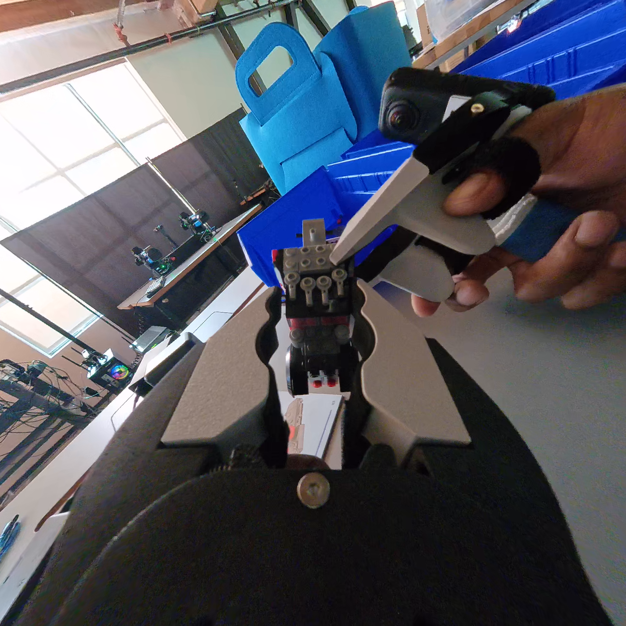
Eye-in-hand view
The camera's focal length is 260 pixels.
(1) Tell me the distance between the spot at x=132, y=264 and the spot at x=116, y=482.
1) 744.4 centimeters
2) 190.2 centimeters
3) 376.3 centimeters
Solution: 3)
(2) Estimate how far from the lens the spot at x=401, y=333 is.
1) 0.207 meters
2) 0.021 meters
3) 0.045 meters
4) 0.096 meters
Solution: 4)
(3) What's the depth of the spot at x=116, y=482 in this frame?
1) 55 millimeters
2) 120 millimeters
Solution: 1)
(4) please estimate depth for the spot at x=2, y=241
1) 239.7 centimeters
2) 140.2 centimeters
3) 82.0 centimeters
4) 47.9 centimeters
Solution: 1)
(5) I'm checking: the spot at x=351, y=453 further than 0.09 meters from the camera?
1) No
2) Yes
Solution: 2)
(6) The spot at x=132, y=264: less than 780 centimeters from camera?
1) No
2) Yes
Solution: 2)
